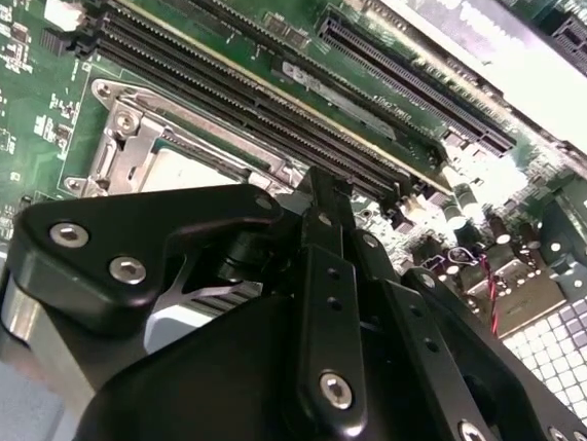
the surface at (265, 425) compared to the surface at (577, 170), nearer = surface at (265, 425)
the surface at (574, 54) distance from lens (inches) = 5
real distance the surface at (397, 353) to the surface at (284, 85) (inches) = 3
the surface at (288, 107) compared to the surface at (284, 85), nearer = surface at (284, 85)
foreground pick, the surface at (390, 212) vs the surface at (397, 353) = surface at (397, 353)
